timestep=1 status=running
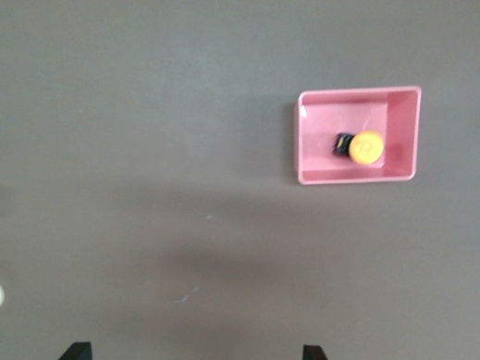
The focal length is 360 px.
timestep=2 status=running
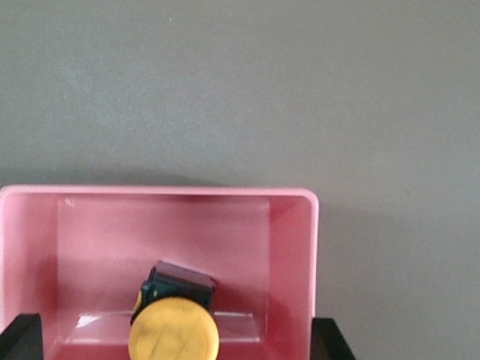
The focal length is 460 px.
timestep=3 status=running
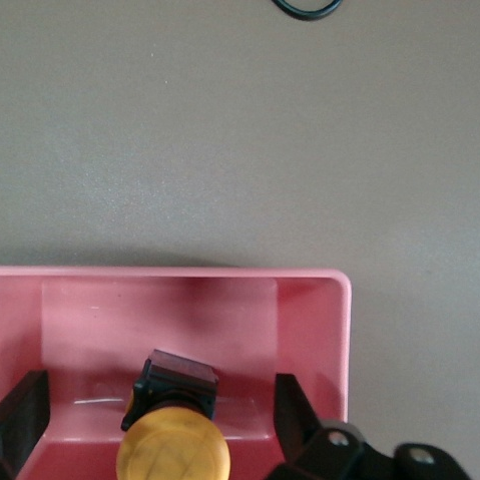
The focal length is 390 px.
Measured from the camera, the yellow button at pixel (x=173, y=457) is 12.9 centimeters away.
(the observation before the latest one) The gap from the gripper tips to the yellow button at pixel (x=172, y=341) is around 3.5 centimeters.
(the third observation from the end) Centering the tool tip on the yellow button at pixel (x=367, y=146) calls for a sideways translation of 18.3 centimeters right.
